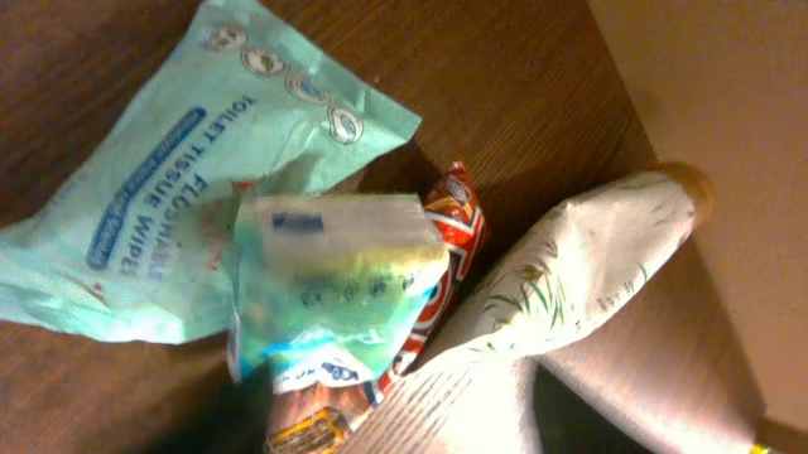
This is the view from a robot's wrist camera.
Query: In the image from the wrist camera, what shift lines the gripper up on the pale green pouch near (250, 111)? Reply in plain English.
Result: Slide 0.04m left and 0.05m up.
Query: Measured only along the gripper's pointing direction, how far away from the fingertips is the pale green pouch near (250, 111)? Reply in plain English.
Result: Roughly 0.04m ahead of the tips.
